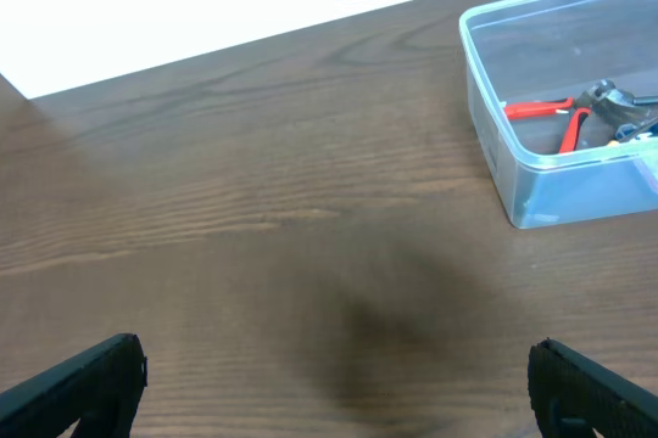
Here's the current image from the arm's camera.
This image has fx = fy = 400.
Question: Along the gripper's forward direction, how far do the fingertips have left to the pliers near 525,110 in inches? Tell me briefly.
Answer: 11.7 in more.

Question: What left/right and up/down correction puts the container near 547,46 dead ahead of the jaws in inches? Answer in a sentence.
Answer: 8.1 in to the right and 2.2 in up should do it.

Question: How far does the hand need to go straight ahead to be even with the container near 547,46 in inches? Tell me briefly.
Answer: 13.7 in or so.

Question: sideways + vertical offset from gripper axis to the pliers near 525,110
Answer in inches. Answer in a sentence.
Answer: Shift it 6.8 in to the right and 0.1 in up.

